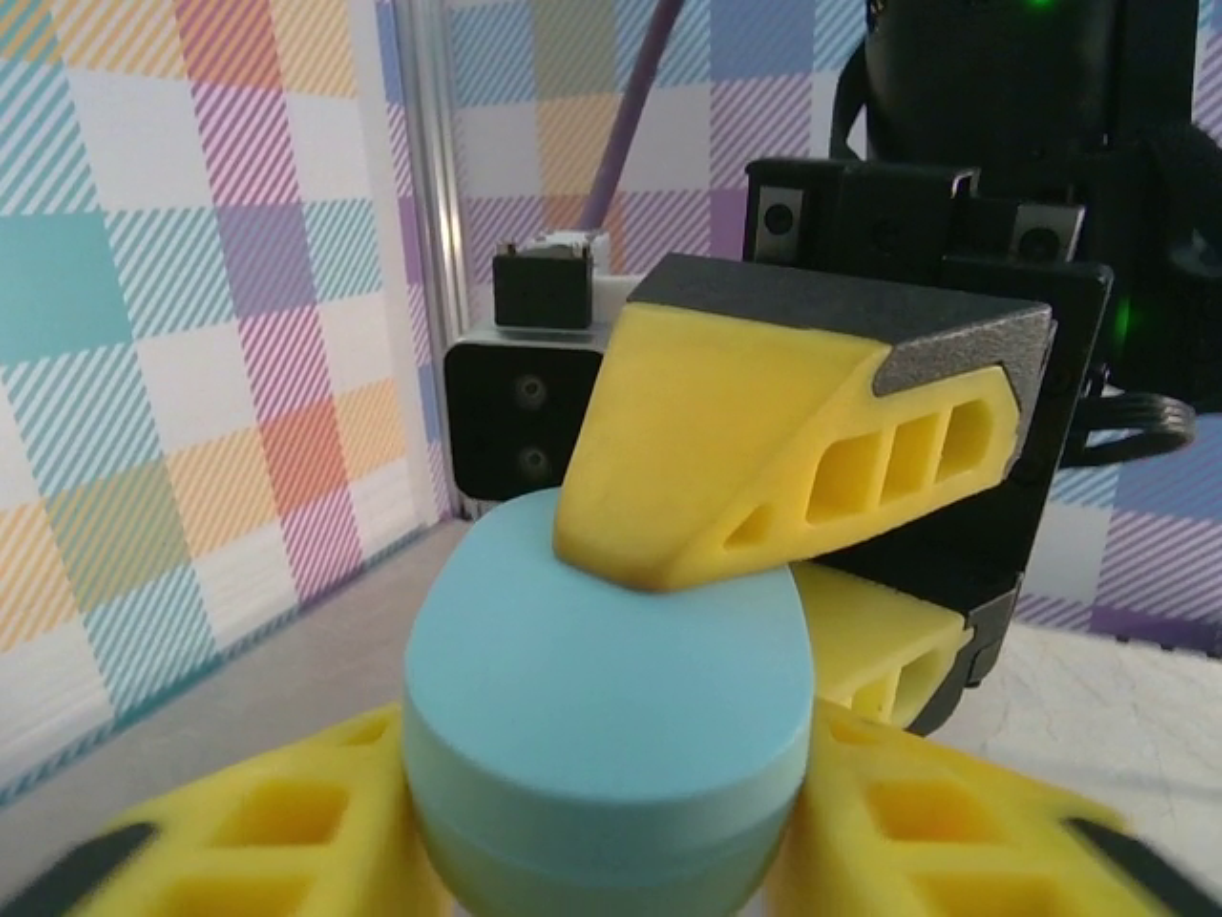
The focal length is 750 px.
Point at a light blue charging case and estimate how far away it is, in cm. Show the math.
Pixel: (608, 736)
Endpoints: (405, 703), (812, 703)
Apparent size = 812 − 405 = 407 px
Real size ≈ 3.7 cm
Distance from the camera = focal length × real size / apparent size = 750 × 3.7 / 407 = 6.8 cm
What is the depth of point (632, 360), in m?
0.09
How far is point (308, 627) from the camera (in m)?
0.64
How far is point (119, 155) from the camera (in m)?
0.51
